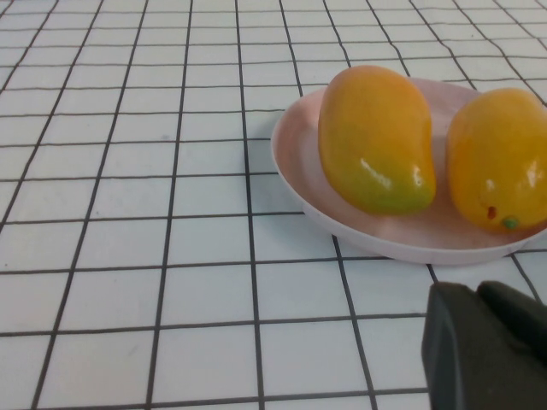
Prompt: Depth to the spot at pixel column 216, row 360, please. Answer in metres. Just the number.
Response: 0.241

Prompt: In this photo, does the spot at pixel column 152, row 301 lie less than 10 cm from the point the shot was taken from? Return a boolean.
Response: false

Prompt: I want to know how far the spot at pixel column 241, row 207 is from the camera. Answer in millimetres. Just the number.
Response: 320

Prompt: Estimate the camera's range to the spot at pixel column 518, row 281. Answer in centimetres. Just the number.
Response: 28.0

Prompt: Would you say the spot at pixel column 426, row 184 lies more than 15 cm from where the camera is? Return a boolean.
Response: true

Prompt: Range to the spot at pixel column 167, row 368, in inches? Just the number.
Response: 9.4

